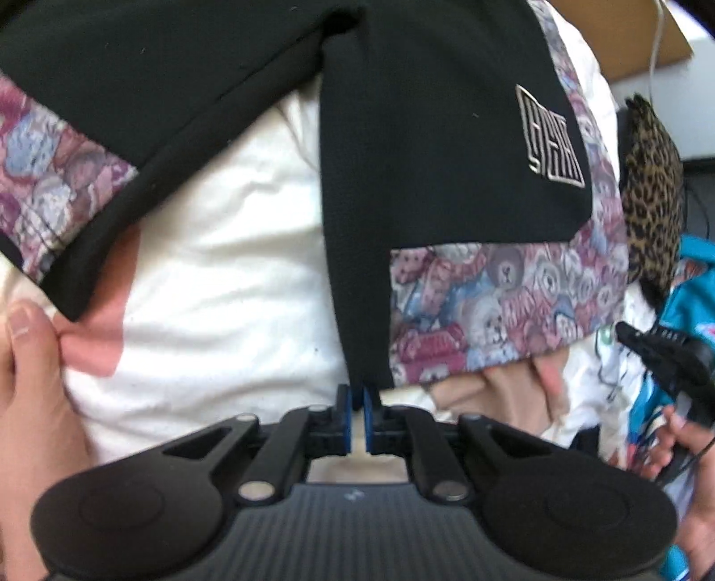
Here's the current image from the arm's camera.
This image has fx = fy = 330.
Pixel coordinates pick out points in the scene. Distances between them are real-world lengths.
The Euclidean distance from the spot at pixel x=184, y=395 to the spot at pixel x=187, y=158 measures 10 cm.
Measured from the camera, the spot at pixel x=610, y=138 is 26 cm away.
The distance from the camera to the spot at pixel x=575, y=215 is 22 cm.
The spot at pixel x=143, y=267 lies at a distance from the spot at pixel x=575, y=215 of about 29 cm.
The distance between the lens and the spot at pixel x=184, y=395 is 13 cm.
